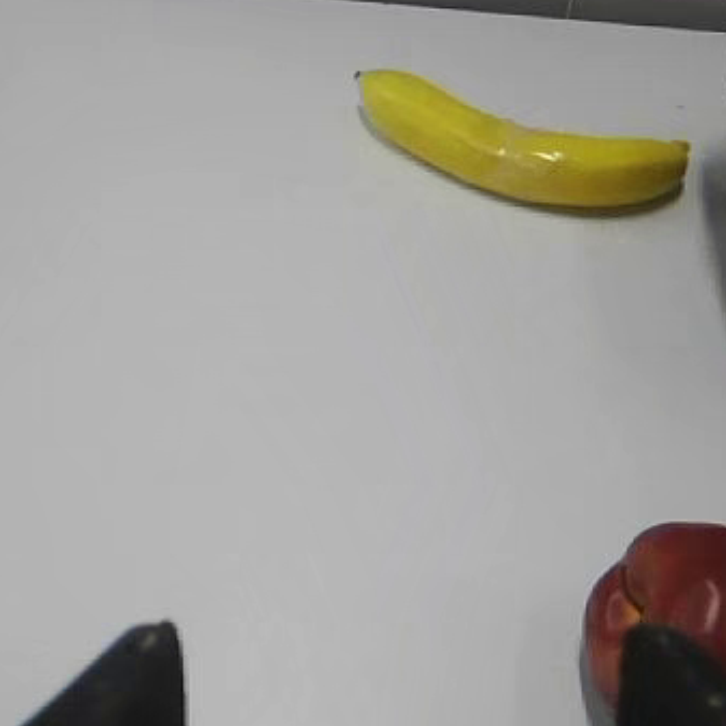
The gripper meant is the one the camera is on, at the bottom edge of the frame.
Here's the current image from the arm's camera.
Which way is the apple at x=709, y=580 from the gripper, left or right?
right
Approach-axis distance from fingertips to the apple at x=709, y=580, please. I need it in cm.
19.4 cm
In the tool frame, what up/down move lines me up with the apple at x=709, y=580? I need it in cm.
9.2 cm down
